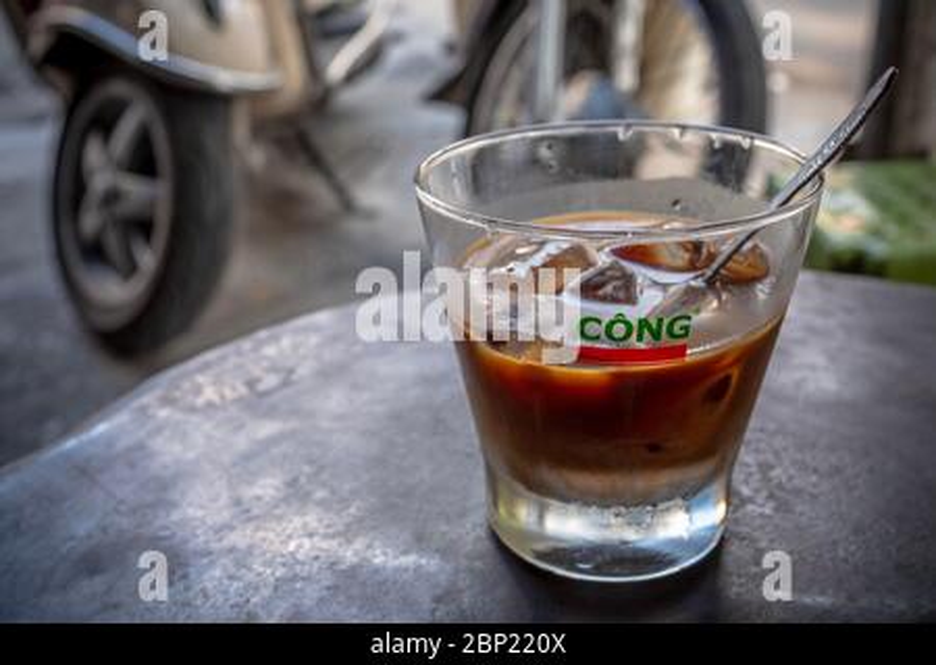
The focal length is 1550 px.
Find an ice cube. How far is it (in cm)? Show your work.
Pixel: (550, 260)
Opposite edges: (494, 275), (598, 258)
Apparent size = sqrt((598 - 494)**2 + (275 - 258)**2) = 105 px
Real size ~ 2.2 cm
Distance from the camera = focal length * real size / apparent size = 1550 * 2.2 / 105 = 32.5 cm
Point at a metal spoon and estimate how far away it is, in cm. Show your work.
Pixel: (781, 198)
Opposite edges: (666, 314), (895, 67)
Apparent size = sqrt((895 - 666)**2 + (314 - 67)**2) = 337 px
Real size ~ 7.2 cm
Distance from the camera = focal length * real size / apparent size = 1550 * 7.2 / 337 = 33.1 cm
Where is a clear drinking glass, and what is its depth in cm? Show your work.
Pixel: (633, 337)
Opposite edges: (608, 578), (620, 121)
Apparent size = sqrt((620 - 608)**2 + (578 - 121)**2) = 457 px
Real size ~ 10.2 cm
Distance from the camera = focal length * real size / apparent size = 1550 * 10.2 / 457 = 34.6 cm
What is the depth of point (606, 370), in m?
0.328
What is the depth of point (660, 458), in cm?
34.2
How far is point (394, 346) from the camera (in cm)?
45.7
